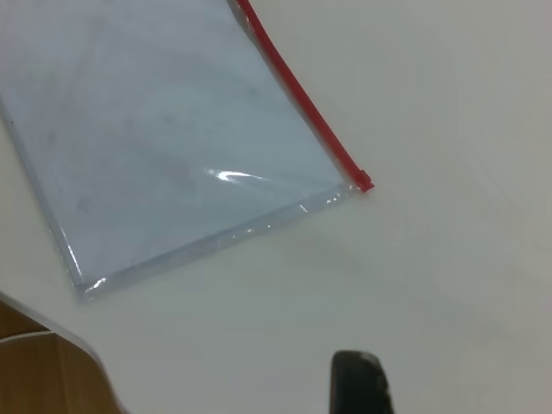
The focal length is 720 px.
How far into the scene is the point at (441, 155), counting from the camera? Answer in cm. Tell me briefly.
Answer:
About 59.2 cm from the camera.
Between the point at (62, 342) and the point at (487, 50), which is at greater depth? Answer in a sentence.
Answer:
The point at (487, 50) is deeper.
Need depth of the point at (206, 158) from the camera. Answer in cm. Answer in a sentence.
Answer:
It's about 55.6 cm away.
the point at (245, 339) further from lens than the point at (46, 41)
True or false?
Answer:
false
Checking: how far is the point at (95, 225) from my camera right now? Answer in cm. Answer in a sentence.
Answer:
That's 51.4 cm.
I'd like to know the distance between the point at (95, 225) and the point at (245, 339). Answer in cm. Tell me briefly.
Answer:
About 13.6 cm, straight-line.
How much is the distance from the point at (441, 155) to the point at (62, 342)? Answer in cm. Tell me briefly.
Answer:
Just about 32.6 cm.
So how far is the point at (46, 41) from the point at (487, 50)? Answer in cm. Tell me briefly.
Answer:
38.4 cm or so.
